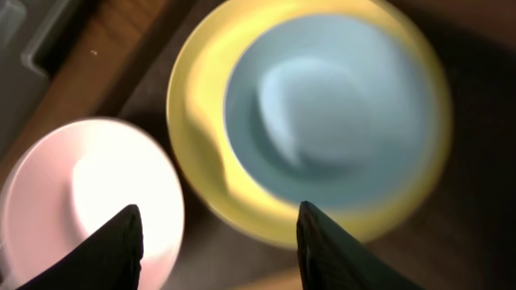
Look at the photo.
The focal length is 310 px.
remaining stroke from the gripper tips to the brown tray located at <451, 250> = 8.3 cm
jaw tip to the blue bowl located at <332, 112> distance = 16.8 cm
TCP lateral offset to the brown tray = Right: 16.2 cm
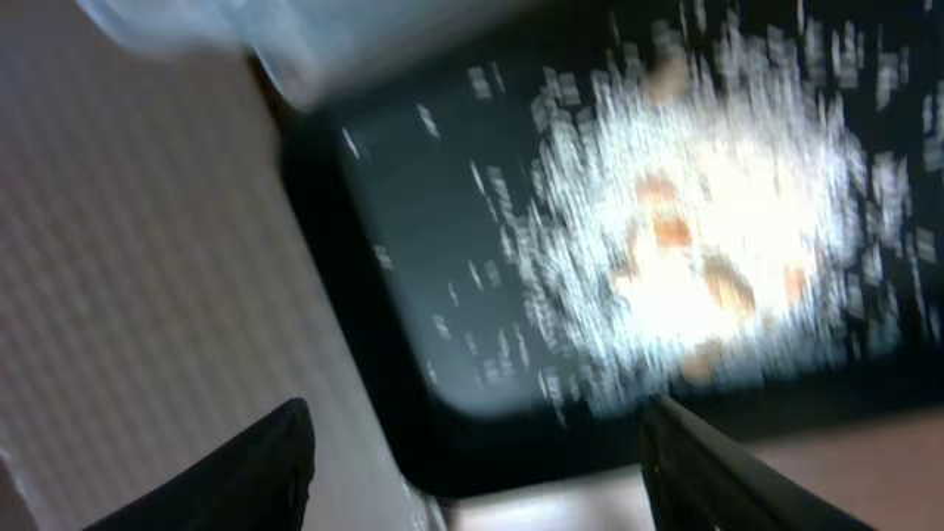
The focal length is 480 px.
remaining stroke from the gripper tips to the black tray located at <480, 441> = 11.5 cm
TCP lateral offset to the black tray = Right: 0.6 cm
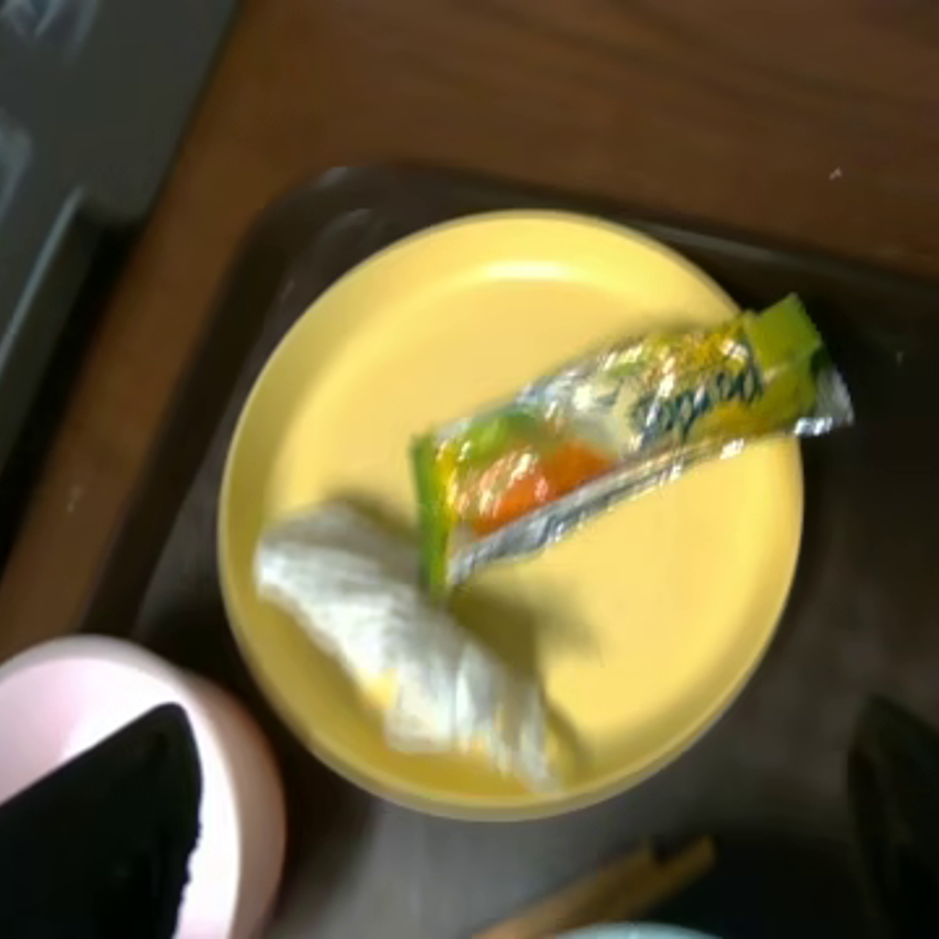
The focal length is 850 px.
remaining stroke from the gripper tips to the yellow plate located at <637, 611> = 14.4 cm
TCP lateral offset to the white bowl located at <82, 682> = Left: 13.3 cm
